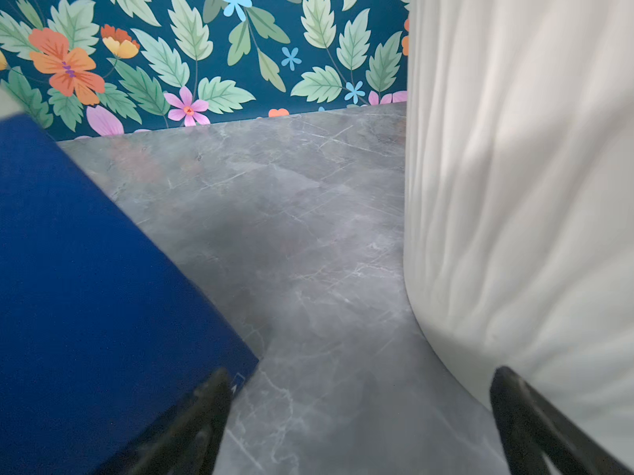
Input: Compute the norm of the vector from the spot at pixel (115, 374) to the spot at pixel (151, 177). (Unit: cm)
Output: around 28.5 cm
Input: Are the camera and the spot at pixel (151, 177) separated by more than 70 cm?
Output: no
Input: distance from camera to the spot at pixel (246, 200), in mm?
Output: around 290 mm
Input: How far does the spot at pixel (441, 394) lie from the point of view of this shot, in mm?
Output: around 152 mm
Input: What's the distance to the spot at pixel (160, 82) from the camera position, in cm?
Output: around 38.2 cm
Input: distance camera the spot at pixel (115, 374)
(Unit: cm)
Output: around 11.4 cm
